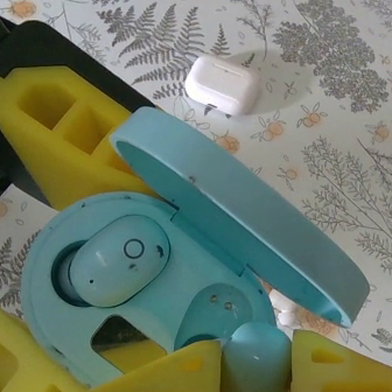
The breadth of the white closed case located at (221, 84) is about 4.1 cm.
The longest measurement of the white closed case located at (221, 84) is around 6.0 cm.
